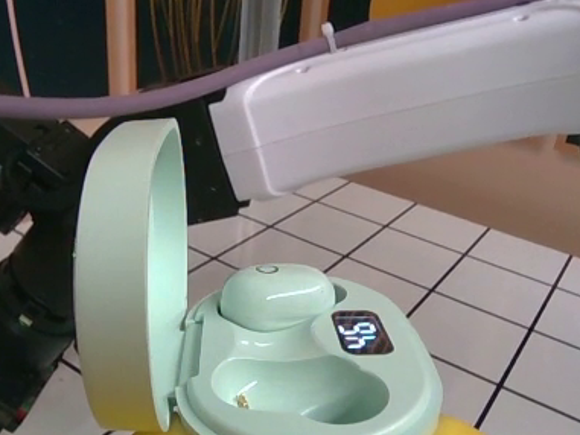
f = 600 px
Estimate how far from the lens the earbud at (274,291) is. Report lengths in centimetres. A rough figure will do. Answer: 10 cm
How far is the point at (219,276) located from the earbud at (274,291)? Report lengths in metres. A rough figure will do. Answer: 0.49 m
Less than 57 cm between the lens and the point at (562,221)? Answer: No
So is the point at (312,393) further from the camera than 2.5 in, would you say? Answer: Yes
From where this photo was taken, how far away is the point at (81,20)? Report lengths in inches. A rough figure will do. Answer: 26 in
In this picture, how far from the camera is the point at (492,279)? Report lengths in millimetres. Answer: 637 mm
